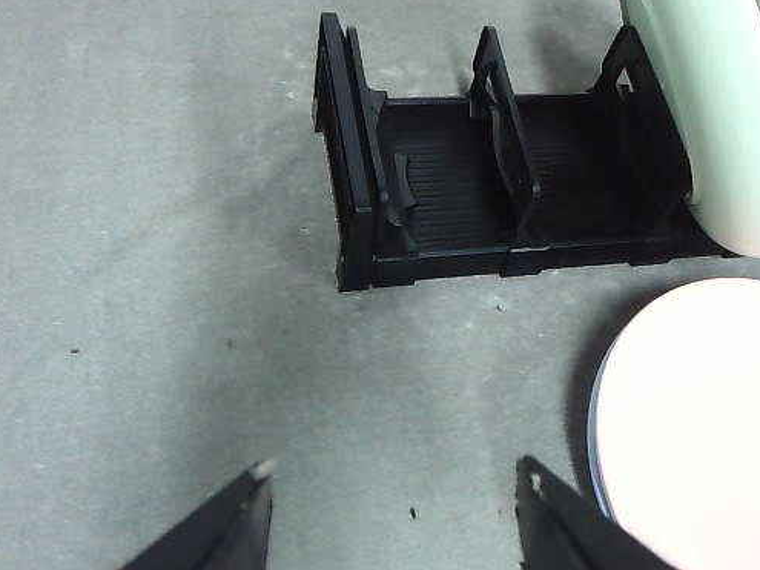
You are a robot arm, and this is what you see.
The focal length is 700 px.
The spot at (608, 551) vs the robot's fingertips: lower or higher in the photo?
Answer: Lower.
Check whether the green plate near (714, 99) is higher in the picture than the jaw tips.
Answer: Yes.
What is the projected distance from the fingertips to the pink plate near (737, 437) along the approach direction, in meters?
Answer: 0.219 m.
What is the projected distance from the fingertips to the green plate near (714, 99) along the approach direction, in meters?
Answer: 0.184 m.
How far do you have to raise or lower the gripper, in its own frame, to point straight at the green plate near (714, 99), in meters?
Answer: Up 0.054 m.
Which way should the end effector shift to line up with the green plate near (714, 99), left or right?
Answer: Right.
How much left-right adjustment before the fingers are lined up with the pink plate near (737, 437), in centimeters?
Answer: Right 18.0 cm.
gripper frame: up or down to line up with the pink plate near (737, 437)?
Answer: Down.
